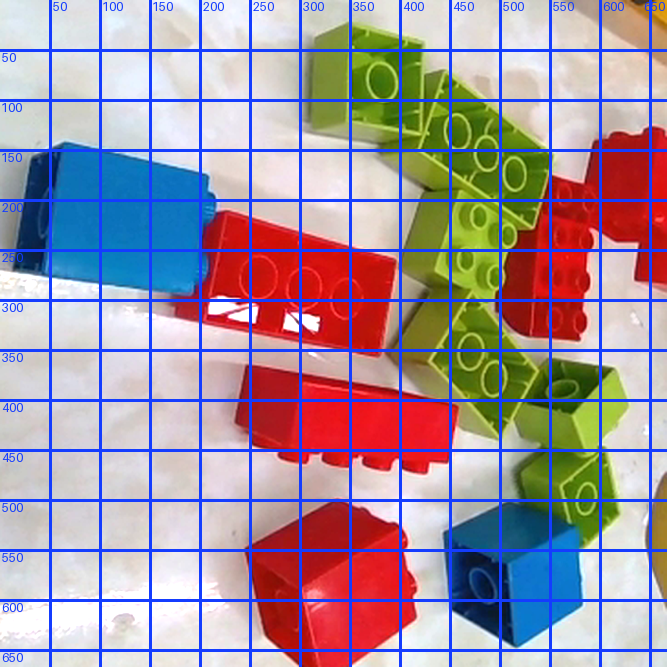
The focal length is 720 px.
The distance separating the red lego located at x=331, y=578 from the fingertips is 12.9cm.
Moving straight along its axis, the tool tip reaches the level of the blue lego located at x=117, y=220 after 8.7cm.
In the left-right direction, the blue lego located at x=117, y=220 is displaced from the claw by 4.1cm left.
